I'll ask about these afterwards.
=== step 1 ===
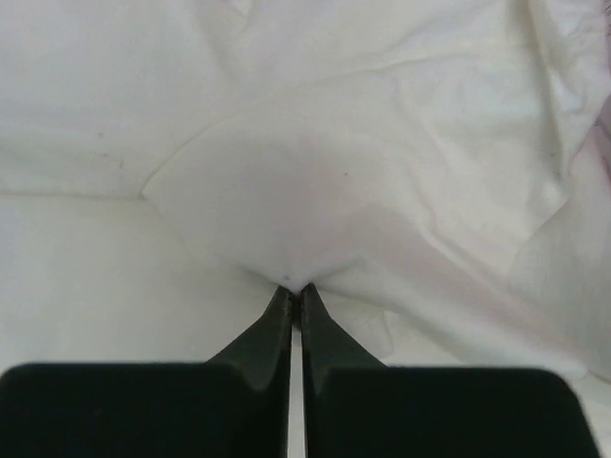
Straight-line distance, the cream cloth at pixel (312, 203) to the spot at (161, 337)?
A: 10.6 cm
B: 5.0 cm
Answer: A
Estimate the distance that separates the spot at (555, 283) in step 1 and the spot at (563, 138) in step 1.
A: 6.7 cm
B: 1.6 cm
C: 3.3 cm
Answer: A
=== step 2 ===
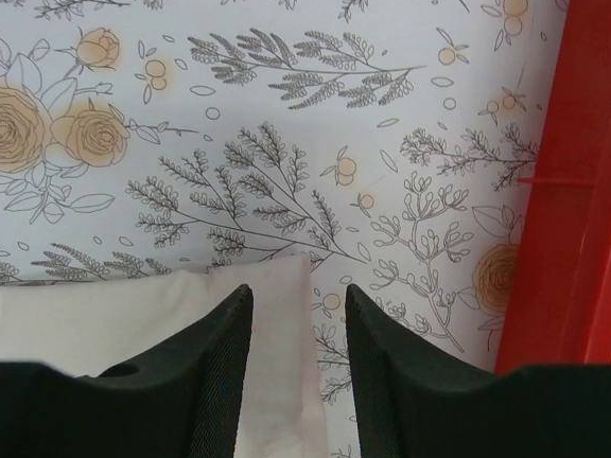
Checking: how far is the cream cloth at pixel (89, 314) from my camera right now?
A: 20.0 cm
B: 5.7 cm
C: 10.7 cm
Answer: A
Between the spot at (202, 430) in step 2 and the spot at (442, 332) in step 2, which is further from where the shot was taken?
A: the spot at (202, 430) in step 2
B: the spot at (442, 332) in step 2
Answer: B
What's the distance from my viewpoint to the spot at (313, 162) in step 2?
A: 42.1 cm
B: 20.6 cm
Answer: B
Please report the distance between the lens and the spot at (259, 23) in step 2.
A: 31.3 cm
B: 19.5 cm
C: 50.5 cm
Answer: B
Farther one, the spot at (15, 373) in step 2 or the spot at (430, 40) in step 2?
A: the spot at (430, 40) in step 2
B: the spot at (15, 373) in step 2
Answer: A
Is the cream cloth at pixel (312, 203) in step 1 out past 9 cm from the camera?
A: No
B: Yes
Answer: B
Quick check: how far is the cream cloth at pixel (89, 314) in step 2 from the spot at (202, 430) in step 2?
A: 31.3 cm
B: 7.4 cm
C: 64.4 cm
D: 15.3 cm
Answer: D
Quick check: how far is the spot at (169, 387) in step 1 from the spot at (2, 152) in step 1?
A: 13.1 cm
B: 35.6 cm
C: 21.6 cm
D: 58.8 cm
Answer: C
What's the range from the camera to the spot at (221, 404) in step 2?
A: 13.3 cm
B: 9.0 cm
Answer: B
